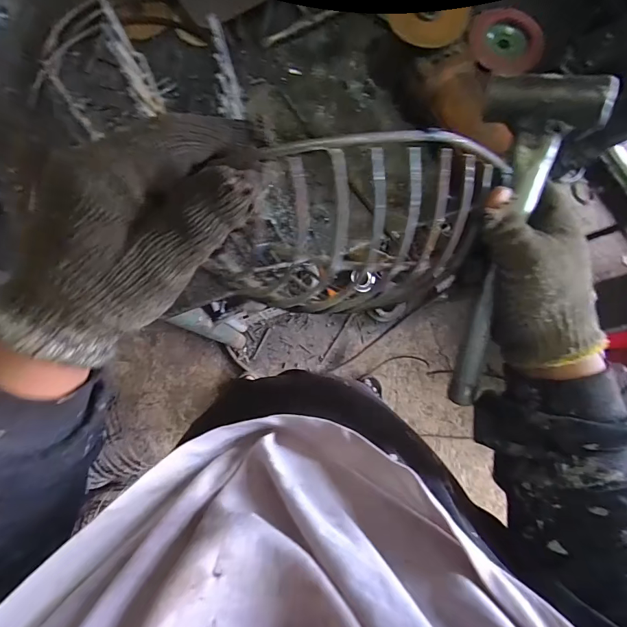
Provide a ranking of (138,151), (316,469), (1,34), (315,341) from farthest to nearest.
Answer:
1. (315,341)
2. (1,34)
3. (316,469)
4. (138,151)

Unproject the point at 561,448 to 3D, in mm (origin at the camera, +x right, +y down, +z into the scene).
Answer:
(173, 94, 266)

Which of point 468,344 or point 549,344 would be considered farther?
point 468,344

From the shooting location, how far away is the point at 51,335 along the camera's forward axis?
7.20 inches

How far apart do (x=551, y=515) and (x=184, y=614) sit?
253 millimetres

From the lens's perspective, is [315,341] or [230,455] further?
[315,341]

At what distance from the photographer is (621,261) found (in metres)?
1.312

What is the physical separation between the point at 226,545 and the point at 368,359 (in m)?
1.115

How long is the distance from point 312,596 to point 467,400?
0.673ft

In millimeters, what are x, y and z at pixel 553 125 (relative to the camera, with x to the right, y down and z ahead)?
(154, -120, 236)

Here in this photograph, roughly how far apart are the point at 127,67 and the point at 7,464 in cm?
35.1

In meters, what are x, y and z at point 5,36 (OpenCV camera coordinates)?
(-0.375, -0.339, 0.462)

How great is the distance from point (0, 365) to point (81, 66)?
43.8cm

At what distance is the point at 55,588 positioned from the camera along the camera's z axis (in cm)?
17.7

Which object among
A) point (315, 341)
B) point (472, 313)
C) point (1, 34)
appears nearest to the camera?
point (472, 313)

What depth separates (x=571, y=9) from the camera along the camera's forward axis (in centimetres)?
46.5

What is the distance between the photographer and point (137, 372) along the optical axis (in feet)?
4.216

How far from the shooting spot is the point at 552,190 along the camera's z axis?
136.5 centimetres

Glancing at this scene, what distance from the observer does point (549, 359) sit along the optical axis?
10.16 inches

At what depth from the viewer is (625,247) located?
51.26 inches

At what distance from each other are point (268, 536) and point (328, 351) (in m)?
1.117

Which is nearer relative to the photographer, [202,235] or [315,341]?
[202,235]

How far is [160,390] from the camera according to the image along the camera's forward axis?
1290 mm
